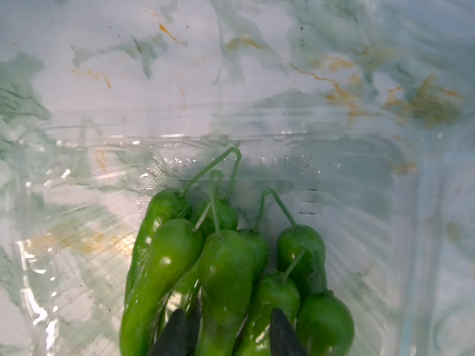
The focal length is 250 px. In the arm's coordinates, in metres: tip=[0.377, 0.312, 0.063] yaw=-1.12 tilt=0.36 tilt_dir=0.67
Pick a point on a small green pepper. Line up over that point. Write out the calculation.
Small green pepper: pixel (278, 295)
Where the gripper would land: (221, 309)
Offset right in the picture ~ 0.023 m
Offset up in the picture ~ 0.002 m
Picture right, in the arm's axes = (cos(yaw), sin(yaw)) = (cos(-1.12), sin(-1.12)) = (0.436, -0.900)
Picture up, in the arm's axes = (-sin(yaw), cos(yaw)) = (0.900, 0.436)
Move = offset right * picture right + offset up * picture up = 0.023 * (0.436, -0.900) + 0.002 * (0.900, 0.436) = (0.012, -0.020) m
Target = tip + move = (0.377, 0.312) + (0.012, -0.020) = (0.389, 0.292) m
Length of the move = sqrt(0.012**2 + (-0.020)**2) = 0.023 m
Lined up before moving (within 0.02 m)? 0.023 >= 0.02, so no
